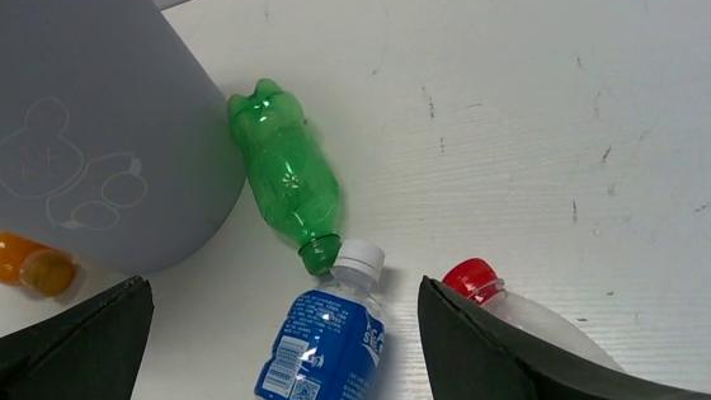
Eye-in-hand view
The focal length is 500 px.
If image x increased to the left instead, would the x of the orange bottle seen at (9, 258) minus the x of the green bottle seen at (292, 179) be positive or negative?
positive
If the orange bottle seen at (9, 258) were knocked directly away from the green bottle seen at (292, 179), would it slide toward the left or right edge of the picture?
left
